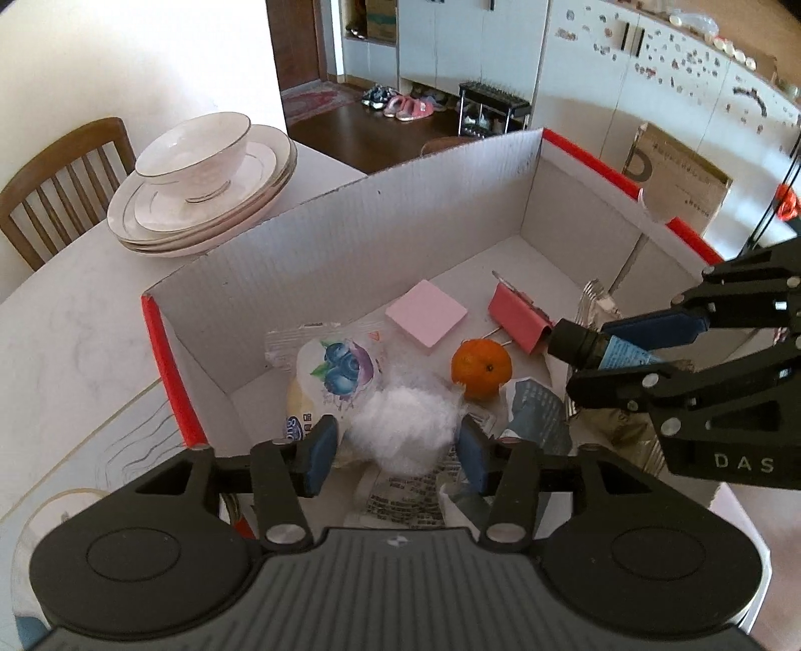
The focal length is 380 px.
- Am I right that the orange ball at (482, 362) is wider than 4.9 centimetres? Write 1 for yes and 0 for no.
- 0
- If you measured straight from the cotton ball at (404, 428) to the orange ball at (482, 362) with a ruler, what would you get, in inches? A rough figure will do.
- ~4 inches
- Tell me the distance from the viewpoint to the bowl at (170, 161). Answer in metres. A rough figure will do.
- The camera is 0.28 metres from the bowl at (170, 161).
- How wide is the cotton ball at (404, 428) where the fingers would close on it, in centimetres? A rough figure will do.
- I'd estimate 4 centimetres.
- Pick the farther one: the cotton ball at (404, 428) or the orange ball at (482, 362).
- the orange ball
